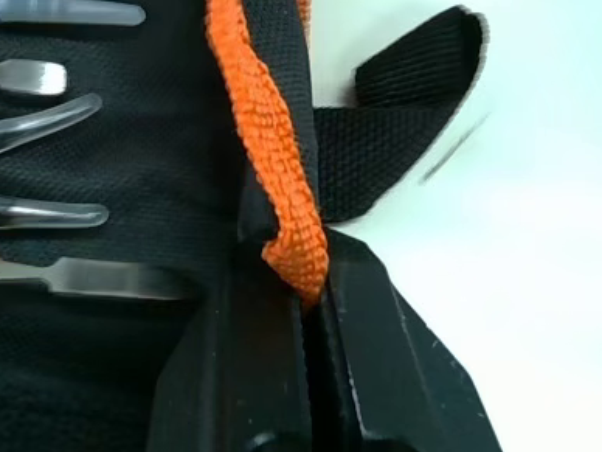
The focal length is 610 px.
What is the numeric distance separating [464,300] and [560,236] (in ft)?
0.076

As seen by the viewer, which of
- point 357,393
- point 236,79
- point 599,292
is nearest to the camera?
point 357,393

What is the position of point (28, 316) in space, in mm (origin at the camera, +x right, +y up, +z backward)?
(-42, -14, -90)

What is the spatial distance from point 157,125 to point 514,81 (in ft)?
0.243

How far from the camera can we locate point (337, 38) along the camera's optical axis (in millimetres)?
129

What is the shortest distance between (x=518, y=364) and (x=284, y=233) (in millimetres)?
56

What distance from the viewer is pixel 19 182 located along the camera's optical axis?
3.94 inches

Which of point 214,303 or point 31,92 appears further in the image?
point 31,92

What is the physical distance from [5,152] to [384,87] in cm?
7.2

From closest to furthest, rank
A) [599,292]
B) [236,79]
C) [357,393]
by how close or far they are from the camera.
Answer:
[357,393] < [236,79] < [599,292]

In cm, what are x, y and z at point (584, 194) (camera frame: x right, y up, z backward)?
(5.4, 0.6, -12.1)

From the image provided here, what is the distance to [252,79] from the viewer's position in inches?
3.23

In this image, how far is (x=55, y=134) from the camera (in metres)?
0.104

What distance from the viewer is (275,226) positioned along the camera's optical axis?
78 millimetres

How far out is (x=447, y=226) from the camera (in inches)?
4.57

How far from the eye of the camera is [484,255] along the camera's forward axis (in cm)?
11.5

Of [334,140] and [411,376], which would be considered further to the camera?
[334,140]

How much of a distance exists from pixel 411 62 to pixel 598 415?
0.068 meters

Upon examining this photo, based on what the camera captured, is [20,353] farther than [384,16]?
No

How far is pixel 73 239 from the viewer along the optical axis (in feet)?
0.317

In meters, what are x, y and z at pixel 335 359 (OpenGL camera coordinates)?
(0.003, -0.014, -0.065)

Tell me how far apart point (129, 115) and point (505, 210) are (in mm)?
72

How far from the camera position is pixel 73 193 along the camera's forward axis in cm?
10.0
